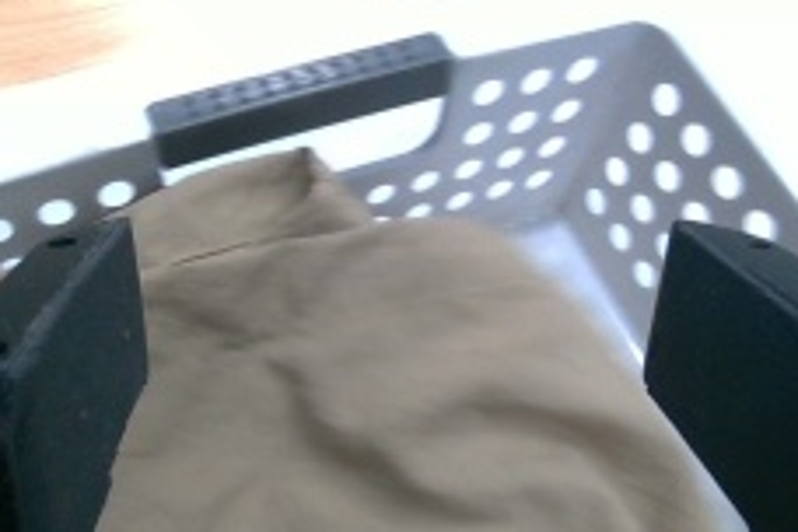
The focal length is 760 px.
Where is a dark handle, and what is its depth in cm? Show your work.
Location: (302, 92)
Endpoints: (156, 137), (453, 57)
Apparent size = sqrt((453 - 156)^2 + (137 - 57)^2) = 308 px
Actual size: about 7.7 cm
Depth = focal length * actual size / apparent size = 760 * 7.7 / 308 = 19.0 cm
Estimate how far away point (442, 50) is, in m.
0.193
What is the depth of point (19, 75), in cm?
31.2
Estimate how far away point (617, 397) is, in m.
0.172
